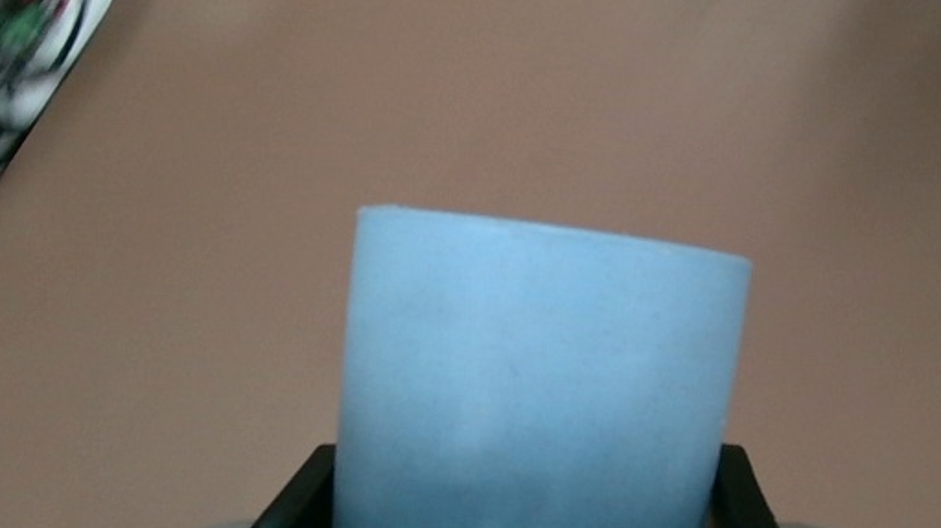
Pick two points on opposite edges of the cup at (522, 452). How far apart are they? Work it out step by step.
Physical size ≈ 6.8 cm
Edges: (339, 431), (714, 474)
Size in pixels = √((714 - 339)² + (474 - 431)²) = 377 px
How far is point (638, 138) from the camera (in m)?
0.499
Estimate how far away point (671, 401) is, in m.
0.117
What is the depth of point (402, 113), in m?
0.524
